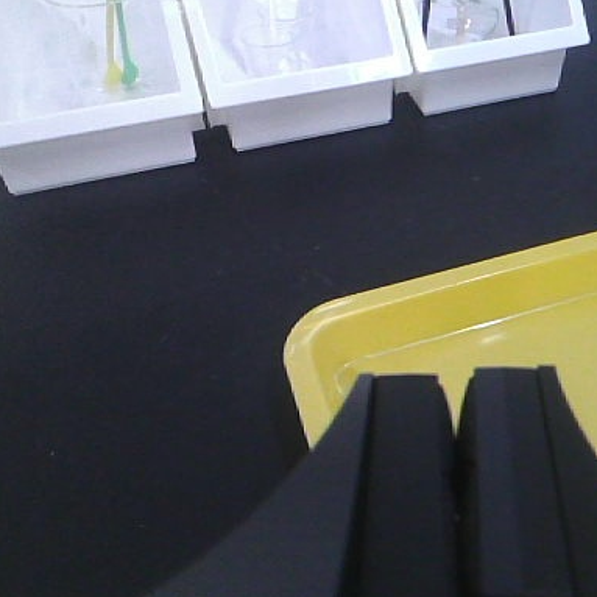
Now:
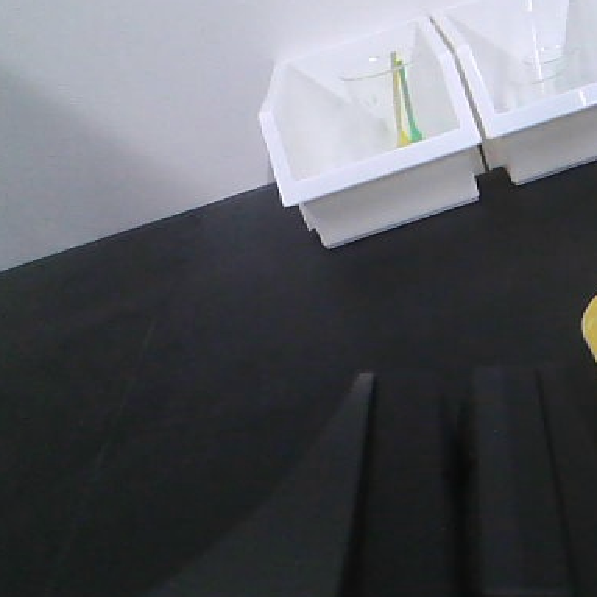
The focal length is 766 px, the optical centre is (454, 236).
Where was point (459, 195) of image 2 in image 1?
[173, 155]
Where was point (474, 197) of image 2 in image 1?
[190, 158]
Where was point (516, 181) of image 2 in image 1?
[237, 147]
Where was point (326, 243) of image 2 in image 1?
[13, 190]
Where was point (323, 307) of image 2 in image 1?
[5, 275]
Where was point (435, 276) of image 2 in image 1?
[140, 252]
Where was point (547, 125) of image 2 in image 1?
[275, 100]
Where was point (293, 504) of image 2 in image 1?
on the gripper
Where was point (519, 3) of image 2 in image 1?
out of view
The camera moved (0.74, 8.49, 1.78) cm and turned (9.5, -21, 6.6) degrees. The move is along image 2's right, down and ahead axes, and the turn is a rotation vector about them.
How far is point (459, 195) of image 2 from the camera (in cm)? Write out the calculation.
In image 1: (173, 155)
Lens distortion: small
Without the rotation = (173, 155) rotated by (-9.5, 21, -6.6) degrees = (466, 300)
Parallax in y = 300 - 195 = 105 px
Pixels from centre = 300 - 236 = 64 px
Depth = (focal length * move down - pixels from centre * move ahead) / parallax = (766 * 8.49 - 64 * 1.78) / 105 = (6503.34 - 113.92) / 105 = 6389.42 / 105 = 60.9 cm
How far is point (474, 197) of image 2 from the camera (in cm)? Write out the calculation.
In image 1: (190, 158)
Lens distortion: small
Without the rotation = (190, 158) rotated by (-9.5, 21, -6.6) degrees = (481, 301)
Parallax in y = 301 - 197 = 104 px
Pixels from centre = 301 - 236 = 65 px
Depth = (focal length * move down - pixels from centre * move ahead) / parallax = (766 * 8.49 - 65 * 1.78) / 104 = (6503.34 - 115.7) / 104 = 6387.64 / 104 = 61.4 cm
